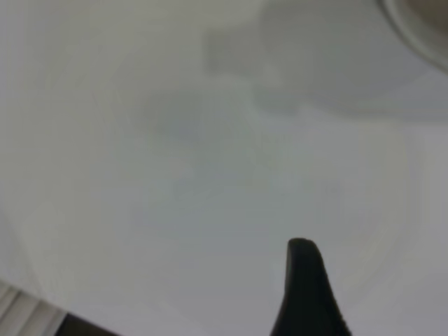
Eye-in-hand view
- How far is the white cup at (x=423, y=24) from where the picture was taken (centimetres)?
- 19.9 cm.
